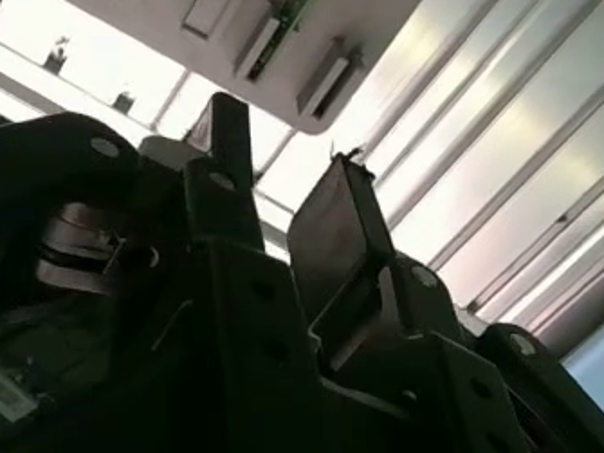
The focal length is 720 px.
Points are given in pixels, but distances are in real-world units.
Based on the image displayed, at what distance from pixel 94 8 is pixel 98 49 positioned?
2.5cm

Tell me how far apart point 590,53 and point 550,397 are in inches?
11.24

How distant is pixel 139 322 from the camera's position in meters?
0.105

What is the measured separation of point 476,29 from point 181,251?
280mm

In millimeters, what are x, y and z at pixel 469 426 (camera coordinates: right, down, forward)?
(19, 23, 86)

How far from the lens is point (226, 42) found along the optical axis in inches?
13.25

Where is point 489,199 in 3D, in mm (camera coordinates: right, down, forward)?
(102, -15, 402)

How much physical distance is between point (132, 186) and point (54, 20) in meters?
0.265

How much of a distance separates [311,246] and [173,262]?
45 millimetres

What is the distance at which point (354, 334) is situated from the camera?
0.125 meters

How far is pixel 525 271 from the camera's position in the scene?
0.428m

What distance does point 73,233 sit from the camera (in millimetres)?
101

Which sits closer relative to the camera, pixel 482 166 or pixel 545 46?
pixel 545 46

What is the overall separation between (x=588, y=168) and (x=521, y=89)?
0.062 m

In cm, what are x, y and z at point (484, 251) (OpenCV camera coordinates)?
(10.3, 1.4, 42.1)

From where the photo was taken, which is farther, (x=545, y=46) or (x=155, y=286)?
(x=545, y=46)

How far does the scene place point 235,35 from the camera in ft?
1.097

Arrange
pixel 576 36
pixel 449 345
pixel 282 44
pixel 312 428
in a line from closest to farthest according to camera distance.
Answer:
pixel 312 428 < pixel 449 345 < pixel 282 44 < pixel 576 36

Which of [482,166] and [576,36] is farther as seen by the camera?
[482,166]

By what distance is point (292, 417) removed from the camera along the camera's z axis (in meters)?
0.074

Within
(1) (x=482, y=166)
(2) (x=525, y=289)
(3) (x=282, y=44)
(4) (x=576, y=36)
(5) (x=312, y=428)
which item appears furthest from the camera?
(2) (x=525, y=289)

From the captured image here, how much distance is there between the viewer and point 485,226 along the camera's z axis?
0.411 m

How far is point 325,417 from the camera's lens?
0.252ft
